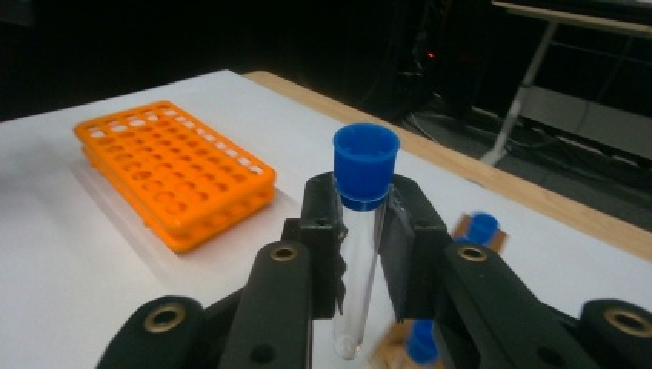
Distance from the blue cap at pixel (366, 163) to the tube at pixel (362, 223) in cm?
2.0 centimeters.

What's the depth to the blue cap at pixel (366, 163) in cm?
6.6 centimeters.

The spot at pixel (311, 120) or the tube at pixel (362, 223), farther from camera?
The spot at pixel (311, 120).

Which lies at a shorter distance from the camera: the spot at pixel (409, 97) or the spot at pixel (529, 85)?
The spot at pixel (529, 85).

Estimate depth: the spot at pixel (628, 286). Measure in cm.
32.5 centimeters.

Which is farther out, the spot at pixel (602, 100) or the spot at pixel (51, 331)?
The spot at pixel (602, 100).

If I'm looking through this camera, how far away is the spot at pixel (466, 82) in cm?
170.7 centimeters.

